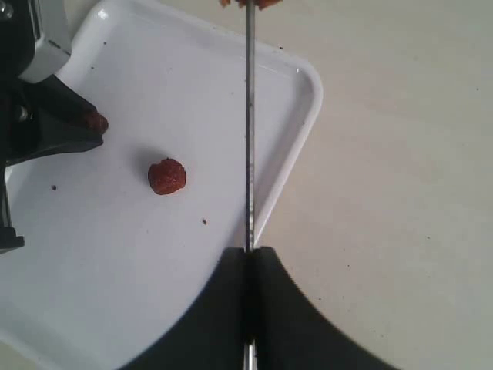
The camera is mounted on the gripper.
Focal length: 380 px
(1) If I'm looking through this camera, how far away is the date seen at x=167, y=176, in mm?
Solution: 249
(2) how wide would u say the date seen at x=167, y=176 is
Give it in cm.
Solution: 2.4
